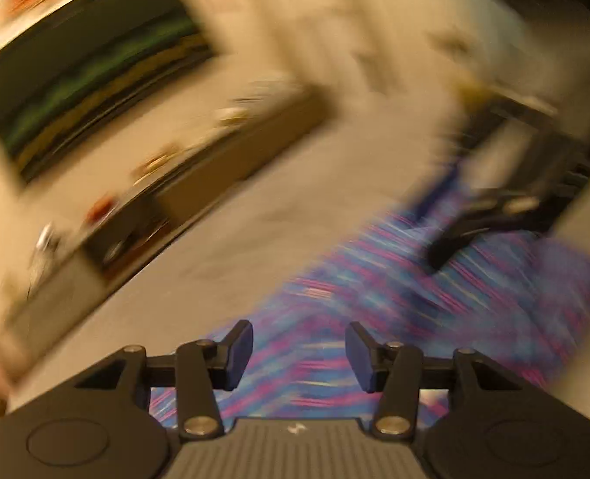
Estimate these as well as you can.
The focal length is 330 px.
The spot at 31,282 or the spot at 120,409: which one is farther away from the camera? The spot at 31,282 lies farther out.
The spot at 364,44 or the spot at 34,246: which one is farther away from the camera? The spot at 364,44 lies farther out.
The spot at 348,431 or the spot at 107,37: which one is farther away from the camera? The spot at 107,37 lies farther out.
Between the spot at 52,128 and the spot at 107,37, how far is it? Around 0.56 metres.
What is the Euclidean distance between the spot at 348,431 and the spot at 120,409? approx 0.05 metres
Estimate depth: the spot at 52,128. About 1.28 metres from the camera.
